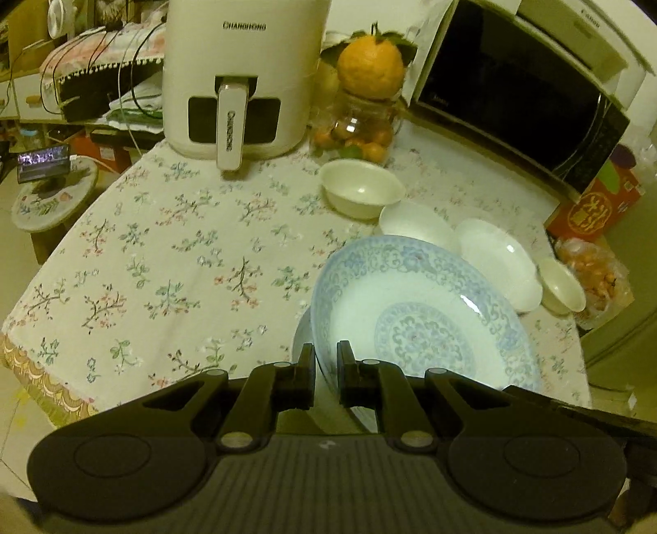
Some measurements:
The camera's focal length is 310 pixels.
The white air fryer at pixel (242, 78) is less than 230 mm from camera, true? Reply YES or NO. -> NO.
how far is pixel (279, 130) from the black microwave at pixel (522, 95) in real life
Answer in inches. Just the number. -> 17.9
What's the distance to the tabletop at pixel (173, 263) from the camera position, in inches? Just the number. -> 12.1
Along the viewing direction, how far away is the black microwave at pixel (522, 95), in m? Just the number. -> 0.406
